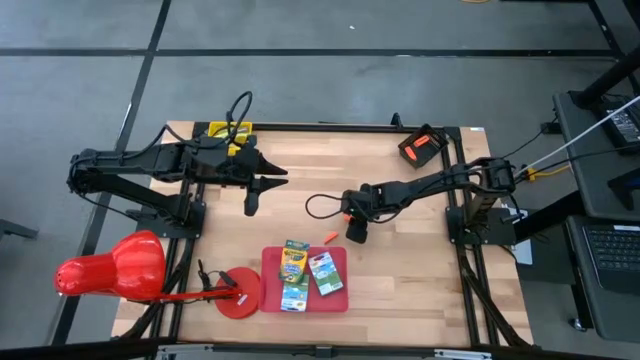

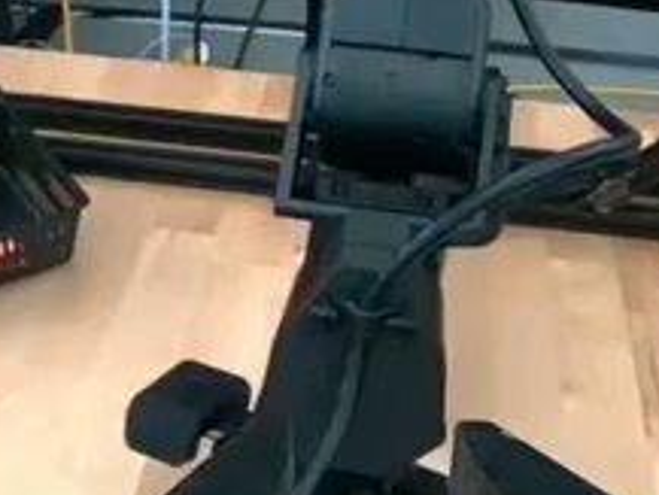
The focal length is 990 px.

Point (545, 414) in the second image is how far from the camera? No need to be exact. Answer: Around 0.60 m.
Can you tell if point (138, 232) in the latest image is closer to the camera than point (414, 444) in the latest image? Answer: No.
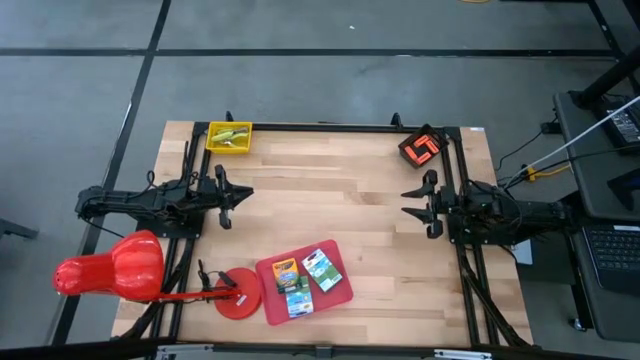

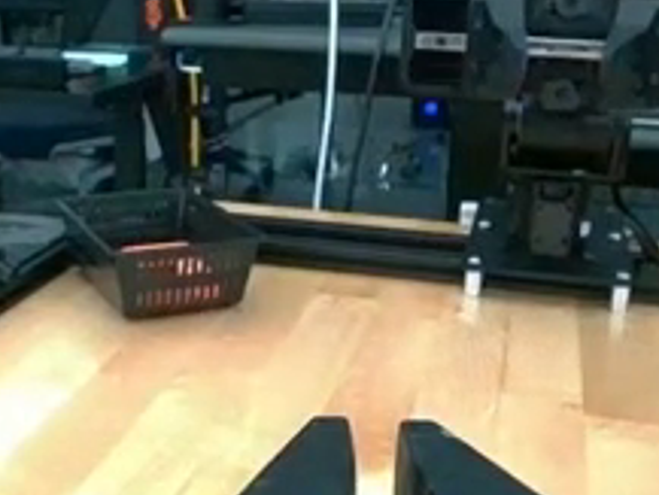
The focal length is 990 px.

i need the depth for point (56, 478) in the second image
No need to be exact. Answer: Around 0.53 m.
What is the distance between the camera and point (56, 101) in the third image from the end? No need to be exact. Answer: Around 0.79 m.
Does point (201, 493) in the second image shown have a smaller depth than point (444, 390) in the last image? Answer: Yes.
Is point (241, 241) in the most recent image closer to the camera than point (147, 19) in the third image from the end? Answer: Yes.
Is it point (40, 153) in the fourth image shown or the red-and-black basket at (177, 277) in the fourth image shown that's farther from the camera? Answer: Point (40, 153) in the fourth image shown.
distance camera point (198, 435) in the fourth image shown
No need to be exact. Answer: Around 0.51 m.
